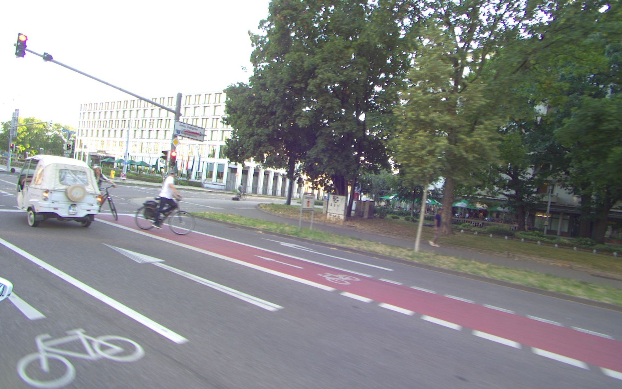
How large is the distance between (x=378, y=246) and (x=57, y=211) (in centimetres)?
1021

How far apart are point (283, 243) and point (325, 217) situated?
945 cm

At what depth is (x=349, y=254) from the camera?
10.5 metres

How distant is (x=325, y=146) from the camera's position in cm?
1559

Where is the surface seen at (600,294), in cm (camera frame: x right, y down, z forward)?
(742, 227, 825)

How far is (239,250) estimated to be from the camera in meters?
8.58

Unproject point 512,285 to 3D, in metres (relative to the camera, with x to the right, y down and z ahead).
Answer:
(5.39, 2.12, 8.59)

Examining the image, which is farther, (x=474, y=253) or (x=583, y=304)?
(x=474, y=253)

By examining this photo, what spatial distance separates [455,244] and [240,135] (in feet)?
41.3

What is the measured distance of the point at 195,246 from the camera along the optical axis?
825 centimetres

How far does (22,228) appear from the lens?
763 centimetres

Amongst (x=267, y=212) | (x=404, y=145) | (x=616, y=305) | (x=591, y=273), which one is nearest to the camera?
(x=616, y=305)

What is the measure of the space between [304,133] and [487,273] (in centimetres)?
1363

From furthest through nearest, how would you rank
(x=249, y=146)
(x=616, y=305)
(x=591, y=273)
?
(x=249, y=146), (x=591, y=273), (x=616, y=305)

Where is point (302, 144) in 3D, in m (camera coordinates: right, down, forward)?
(-0.56, -3.14, 17.83)

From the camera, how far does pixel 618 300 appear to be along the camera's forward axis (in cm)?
810

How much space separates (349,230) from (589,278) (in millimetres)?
9688

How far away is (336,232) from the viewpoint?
51.7 feet

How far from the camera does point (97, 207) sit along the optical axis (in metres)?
8.55

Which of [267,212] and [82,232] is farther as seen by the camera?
[267,212]

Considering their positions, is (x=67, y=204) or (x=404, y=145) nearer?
(x=67, y=204)

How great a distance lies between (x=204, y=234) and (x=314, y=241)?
12.8ft

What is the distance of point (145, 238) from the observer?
8531 millimetres
